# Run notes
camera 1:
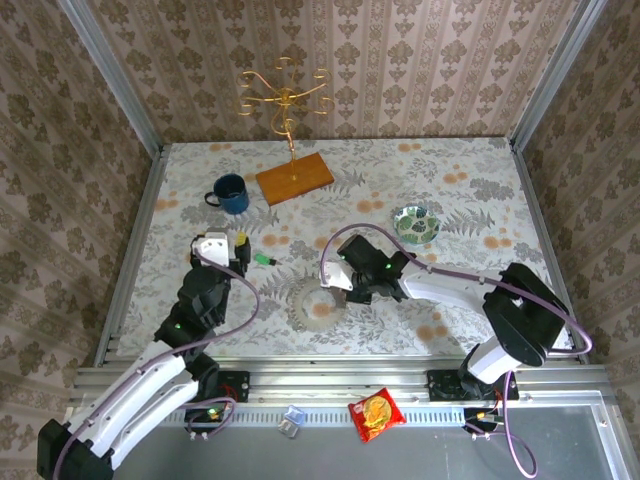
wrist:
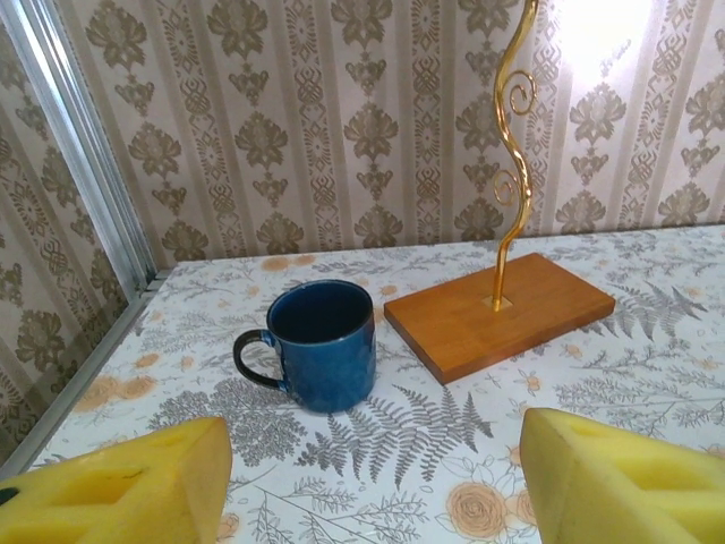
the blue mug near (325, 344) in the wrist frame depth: 33.1 centimeters.
